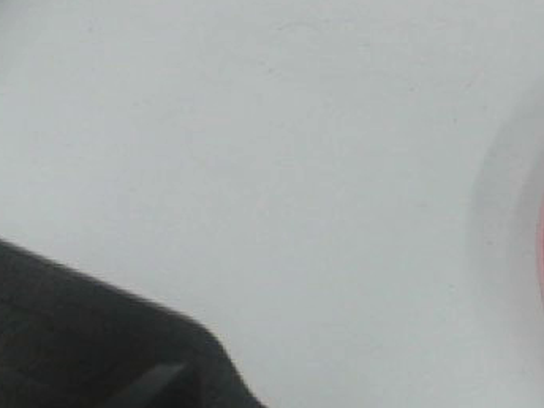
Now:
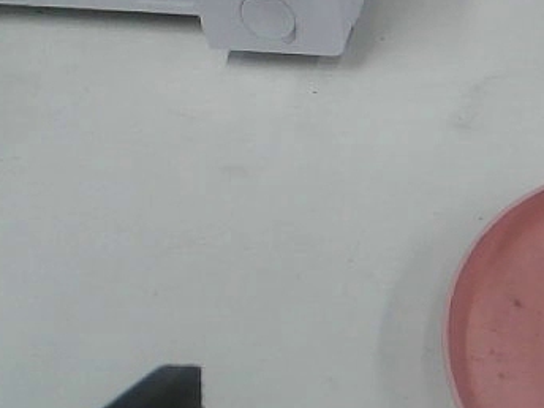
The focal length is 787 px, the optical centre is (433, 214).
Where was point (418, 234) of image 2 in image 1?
out of view
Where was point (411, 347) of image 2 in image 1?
[508, 193]
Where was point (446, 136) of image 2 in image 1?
out of view
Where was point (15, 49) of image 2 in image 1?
out of view
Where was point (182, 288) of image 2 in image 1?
[297, 68]
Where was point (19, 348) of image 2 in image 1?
[134, 86]
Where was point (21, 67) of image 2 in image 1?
out of view
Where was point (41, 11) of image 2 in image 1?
out of view
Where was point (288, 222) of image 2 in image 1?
[415, 23]
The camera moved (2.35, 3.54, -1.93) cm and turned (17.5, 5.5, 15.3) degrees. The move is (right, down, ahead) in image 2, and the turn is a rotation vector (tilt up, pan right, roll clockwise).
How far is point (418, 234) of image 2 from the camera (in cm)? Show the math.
In image 1: out of view, so can't triangulate
Depth by eye ~ 44.8 cm
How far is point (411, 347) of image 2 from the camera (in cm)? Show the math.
In image 1: (508, 193)
Lens distortion: small
Corrected for the turn = (508, 193) rotated by (-17.5, -5.5, -15.3) degrees = (458, 426)
Parallax in y = 426 - 347 = 79 px
Pixels from centre = 426 - 214 = 212 px
Depth = (focal length * move down - pixels from centre * move ahead) / parallax = (787 * 3.54 - 212 * (-1.93)) / 79 = (2785.98 - (-409.16)) / 79 = 3195.14 / 79 = 40.4 cm
